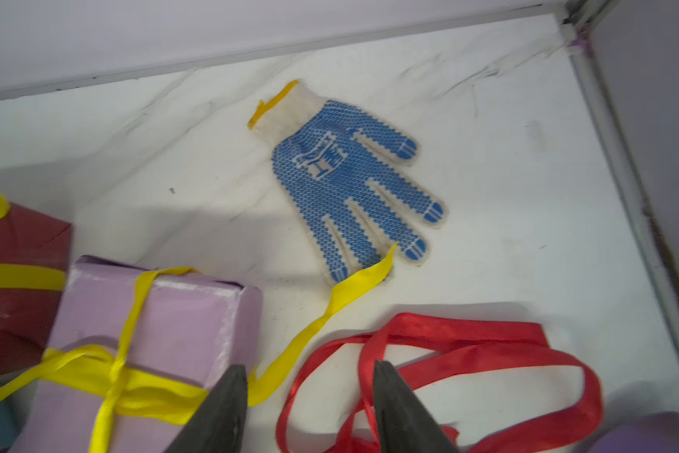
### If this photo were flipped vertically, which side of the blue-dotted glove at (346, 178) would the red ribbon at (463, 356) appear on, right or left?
Right.

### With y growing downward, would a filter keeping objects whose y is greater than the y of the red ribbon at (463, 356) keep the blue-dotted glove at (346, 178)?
No.

